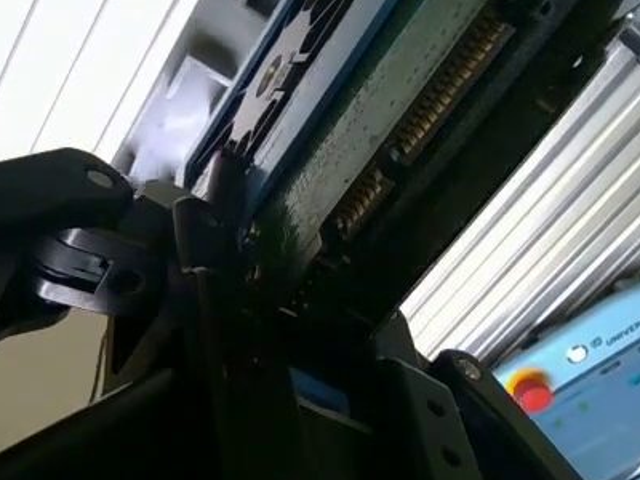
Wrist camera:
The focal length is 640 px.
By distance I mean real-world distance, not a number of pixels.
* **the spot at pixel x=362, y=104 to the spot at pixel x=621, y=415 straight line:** 22.7 inches
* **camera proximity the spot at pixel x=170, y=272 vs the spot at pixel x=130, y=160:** The spot at pixel x=170, y=272
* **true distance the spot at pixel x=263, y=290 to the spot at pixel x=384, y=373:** 1.0 inches
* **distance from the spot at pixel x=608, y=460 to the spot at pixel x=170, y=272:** 24.6 inches
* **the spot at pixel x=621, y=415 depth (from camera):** 23.5 inches
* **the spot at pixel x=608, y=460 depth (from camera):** 24.4 inches
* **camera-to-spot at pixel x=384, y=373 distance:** 4.3 inches
